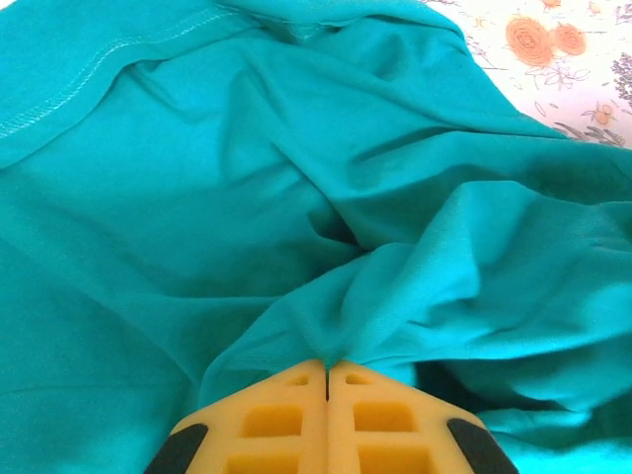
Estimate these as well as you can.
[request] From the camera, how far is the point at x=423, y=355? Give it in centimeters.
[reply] roughly 10.5 centimeters
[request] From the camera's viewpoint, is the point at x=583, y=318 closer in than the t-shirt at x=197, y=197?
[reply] yes
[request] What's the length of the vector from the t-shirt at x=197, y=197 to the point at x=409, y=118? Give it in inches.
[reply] roughly 4.7 inches
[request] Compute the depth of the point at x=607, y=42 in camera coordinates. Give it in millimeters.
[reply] roughly 305 millimeters
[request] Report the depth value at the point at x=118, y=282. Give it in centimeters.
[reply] roughly 15.1 centimeters
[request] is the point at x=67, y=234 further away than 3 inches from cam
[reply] yes
